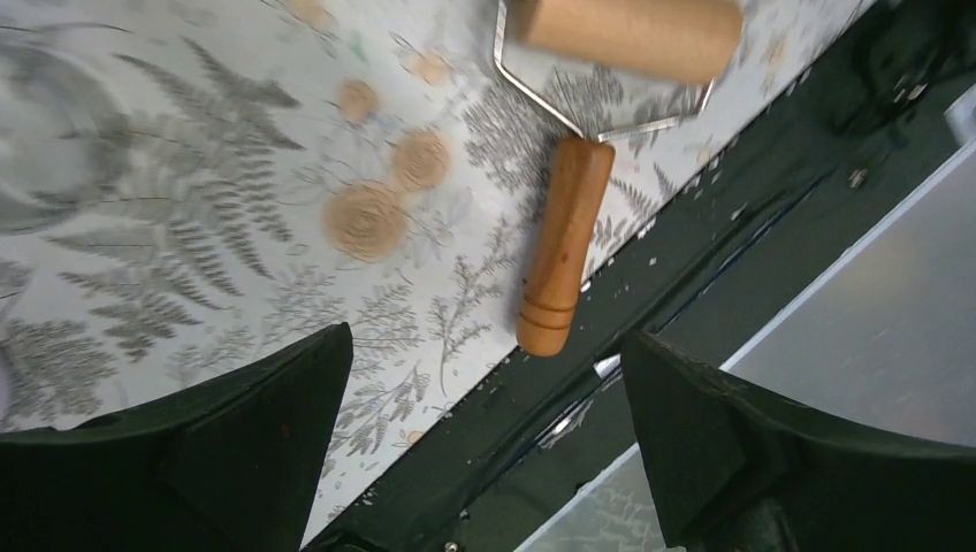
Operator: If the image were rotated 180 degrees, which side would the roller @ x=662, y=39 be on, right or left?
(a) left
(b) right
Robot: a
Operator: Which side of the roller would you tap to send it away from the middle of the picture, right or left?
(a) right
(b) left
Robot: b
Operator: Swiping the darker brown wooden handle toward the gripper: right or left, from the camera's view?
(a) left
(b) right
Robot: a
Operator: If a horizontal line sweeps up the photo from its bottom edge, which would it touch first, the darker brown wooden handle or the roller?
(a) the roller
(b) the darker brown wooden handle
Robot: b
